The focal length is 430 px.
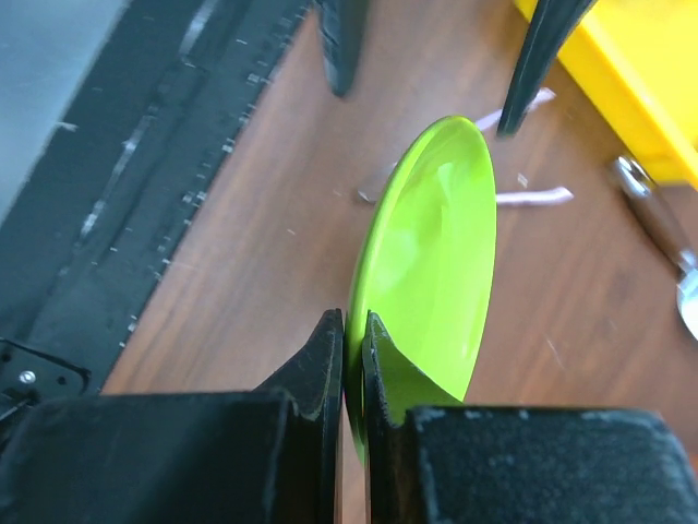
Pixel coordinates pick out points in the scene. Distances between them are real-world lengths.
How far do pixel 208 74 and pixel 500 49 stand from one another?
0.244 meters

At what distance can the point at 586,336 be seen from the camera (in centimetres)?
40.7

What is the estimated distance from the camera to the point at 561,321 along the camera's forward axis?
0.400m

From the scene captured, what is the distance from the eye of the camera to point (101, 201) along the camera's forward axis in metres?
0.314

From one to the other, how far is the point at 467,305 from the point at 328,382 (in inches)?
6.21

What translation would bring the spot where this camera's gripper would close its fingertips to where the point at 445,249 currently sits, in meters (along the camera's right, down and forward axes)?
(0.045, -0.027, 0.062)

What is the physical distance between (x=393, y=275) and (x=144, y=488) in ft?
0.503

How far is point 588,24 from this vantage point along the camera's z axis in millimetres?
313

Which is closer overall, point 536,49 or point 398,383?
point 398,383

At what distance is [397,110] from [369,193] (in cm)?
7.3

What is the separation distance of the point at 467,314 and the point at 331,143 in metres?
0.190

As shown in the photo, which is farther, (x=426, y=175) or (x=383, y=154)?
(x=383, y=154)

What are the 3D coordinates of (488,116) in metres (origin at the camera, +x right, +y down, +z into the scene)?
(0.113, -0.132, 0.370)

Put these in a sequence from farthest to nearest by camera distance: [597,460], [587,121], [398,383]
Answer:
[587,121]
[398,383]
[597,460]

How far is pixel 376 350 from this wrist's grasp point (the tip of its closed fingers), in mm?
46

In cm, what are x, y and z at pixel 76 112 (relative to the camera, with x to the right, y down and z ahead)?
(-20.2, -11.2, 30.5)

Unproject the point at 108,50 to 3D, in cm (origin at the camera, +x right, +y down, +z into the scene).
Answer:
(-18.0, -15.7, 30.6)

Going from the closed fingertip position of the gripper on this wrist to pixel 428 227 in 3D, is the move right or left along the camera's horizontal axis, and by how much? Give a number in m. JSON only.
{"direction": "right", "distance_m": 0.034}

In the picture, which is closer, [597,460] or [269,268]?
[597,460]

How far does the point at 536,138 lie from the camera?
0.380m

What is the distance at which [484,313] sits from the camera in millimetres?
239

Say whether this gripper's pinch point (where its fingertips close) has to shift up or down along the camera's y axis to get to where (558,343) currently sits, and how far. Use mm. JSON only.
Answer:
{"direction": "down", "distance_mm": 52}

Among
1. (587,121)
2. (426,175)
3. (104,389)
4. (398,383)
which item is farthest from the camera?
(587,121)

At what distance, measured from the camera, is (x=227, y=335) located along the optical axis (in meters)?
0.345

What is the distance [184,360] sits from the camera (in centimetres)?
34.0

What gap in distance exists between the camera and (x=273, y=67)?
333mm

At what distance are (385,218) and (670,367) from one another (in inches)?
17.54
